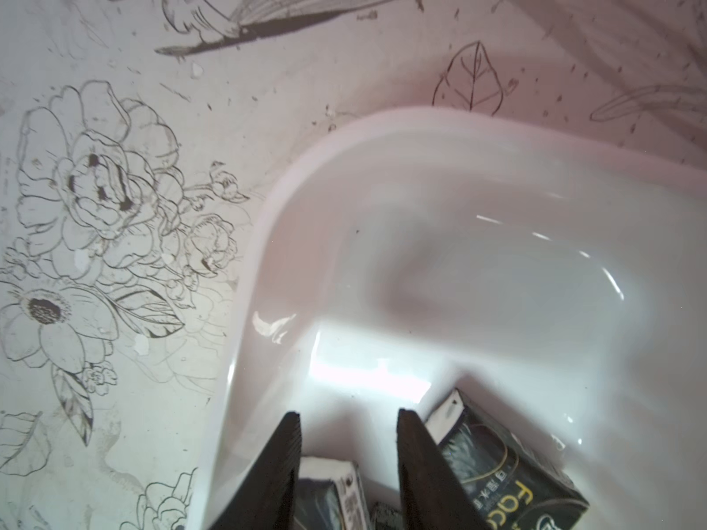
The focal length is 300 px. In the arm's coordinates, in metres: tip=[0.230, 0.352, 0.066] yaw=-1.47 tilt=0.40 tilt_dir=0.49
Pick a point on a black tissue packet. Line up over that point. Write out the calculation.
Black tissue packet: pixel (520, 492)
Spot straight below the gripper: (368, 356)
Offset right in the image ~ 0.065 m
Offset up in the image ~ -0.041 m
Image right, in the arm's axes = (cos(yaw), sin(yaw)) = (cos(-1.47), sin(-1.47)) = (0.101, -0.995)
Image up, in the arm's axes = (-sin(yaw), cos(yaw)) = (0.995, 0.101)
Move = offset right * image right + offset up * image up = 0.065 * (0.101, -0.995) + (-0.041) * (0.995, 0.101) = (-0.034, -0.069) m
Goal = tip + move = (0.230, 0.352) + (-0.034, -0.069) = (0.196, 0.283) m
Distance to move = sqrt((-0.034)**2 + (-0.069)**2) = 0.077 m
Already lined up (within 0.02 m)? 0.077 >= 0.02, so no
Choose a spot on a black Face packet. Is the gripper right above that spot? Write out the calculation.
Black Face packet: pixel (328, 488)
Spot straight below the gripper: (368, 356)
Offset right in the image ~ -0.018 m
Offset up in the image ~ -0.058 m
Image right, in the arm's axes = (cos(yaw), sin(yaw)) = (cos(-1.47), sin(-1.47)) = (0.101, -0.995)
Image up, in the arm's axes = (-sin(yaw), cos(yaw)) = (0.995, 0.101)
Move = offset right * image right + offset up * image up = -0.018 * (0.101, -0.995) + (-0.058) * (0.995, 0.101) = (-0.060, 0.012) m
Goal = tip + move = (0.230, 0.352) + (-0.060, 0.012) = (0.170, 0.364) m
Distance to move = sqrt((-0.060)**2 + 0.012**2) = 0.061 m
Lined up (within 0.02 m)? 0.061 >= 0.02, so no
